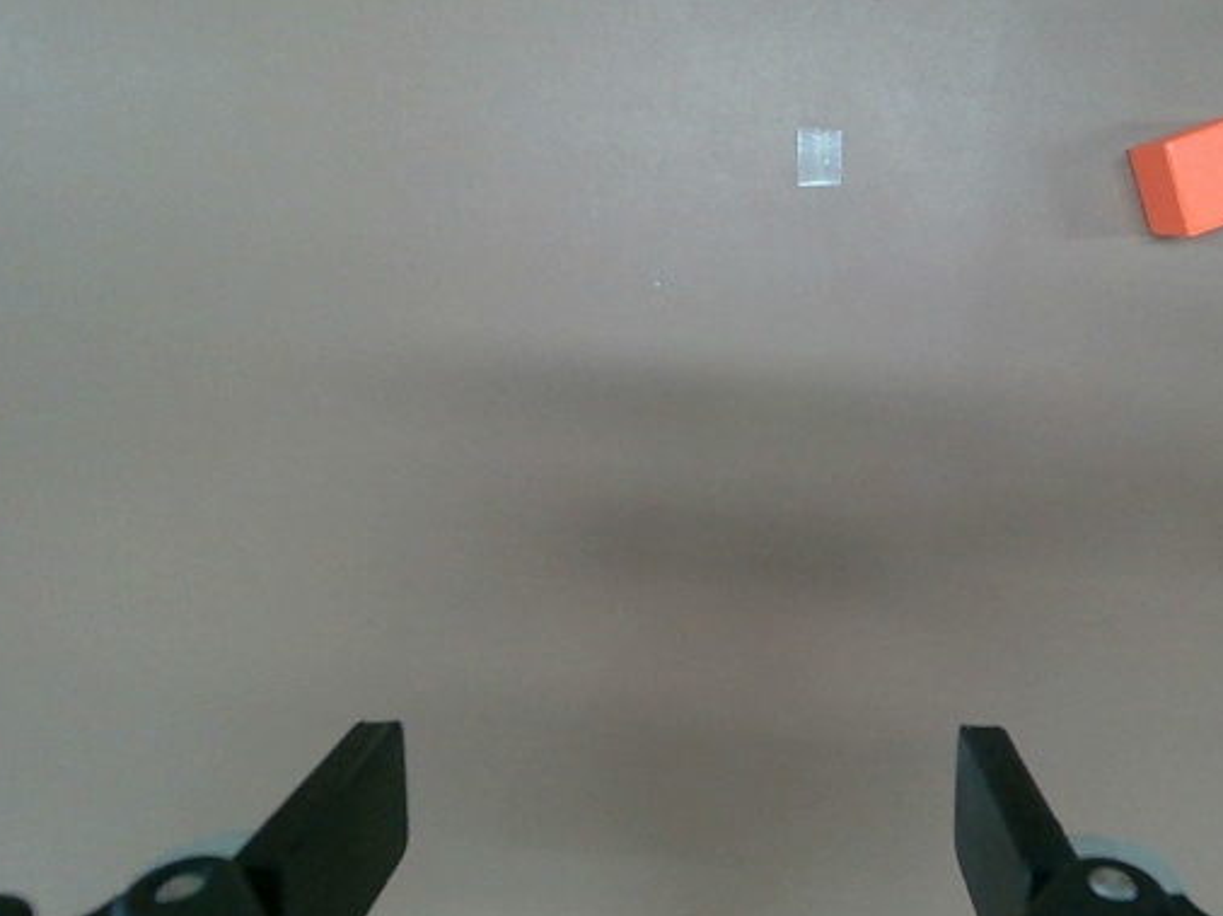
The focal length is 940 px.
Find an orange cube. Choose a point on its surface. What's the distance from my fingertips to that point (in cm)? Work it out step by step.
Where the fingertips would meet: pixel (683, 746), depth ≈ 16.4 cm
Orange cube: pixel (1204, 177), depth ≈ 46.1 cm
Forward = object depth - fingertip depth = 46.1 - 16.4 = 29.7 cm
Right of the fingertips ≈ 23.9 cm
Down from the fingertips ≈ -16.9 cm
Total distance = sqrt(forward^2 + right^2 + down^2) = sqrt(29.7^2 + 23.9^2 + (-16.9)^2) = 41.7 cm
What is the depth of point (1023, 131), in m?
0.500
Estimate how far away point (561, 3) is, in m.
0.492
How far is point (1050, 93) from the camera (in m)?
0.496
